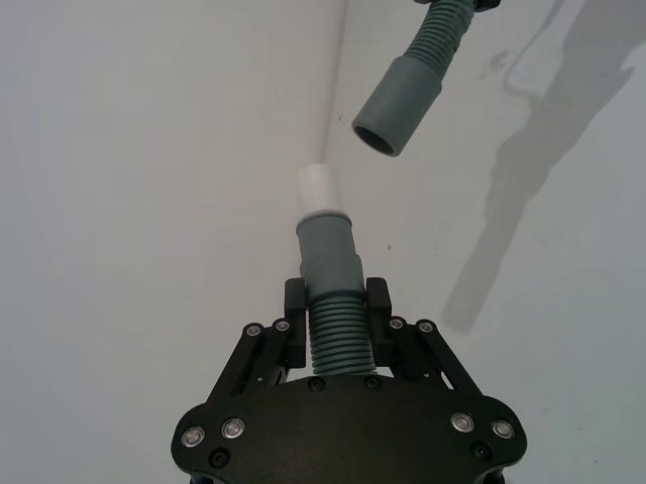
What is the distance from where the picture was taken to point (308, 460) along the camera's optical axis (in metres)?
0.09

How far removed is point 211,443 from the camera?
3.57 inches

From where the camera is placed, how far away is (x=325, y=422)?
9.3cm

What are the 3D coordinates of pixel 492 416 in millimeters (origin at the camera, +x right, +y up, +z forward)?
(42, -43, 97)

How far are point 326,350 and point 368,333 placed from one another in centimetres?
1.7

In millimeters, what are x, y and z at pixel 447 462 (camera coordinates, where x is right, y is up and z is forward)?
(28, -49, 88)

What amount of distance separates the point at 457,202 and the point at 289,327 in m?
0.19

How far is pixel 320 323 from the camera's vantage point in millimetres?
143

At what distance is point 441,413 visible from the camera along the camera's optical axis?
0.316 feet

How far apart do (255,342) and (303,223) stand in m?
0.05

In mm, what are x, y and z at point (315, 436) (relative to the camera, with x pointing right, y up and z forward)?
(-2, -44, 91)

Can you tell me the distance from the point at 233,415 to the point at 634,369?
0.16 meters

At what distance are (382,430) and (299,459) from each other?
20 mm

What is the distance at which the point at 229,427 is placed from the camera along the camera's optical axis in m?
0.09

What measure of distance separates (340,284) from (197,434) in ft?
0.23

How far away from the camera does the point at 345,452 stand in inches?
3.49

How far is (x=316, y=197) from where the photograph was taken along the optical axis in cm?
16.3

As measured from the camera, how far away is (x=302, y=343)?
0.14m
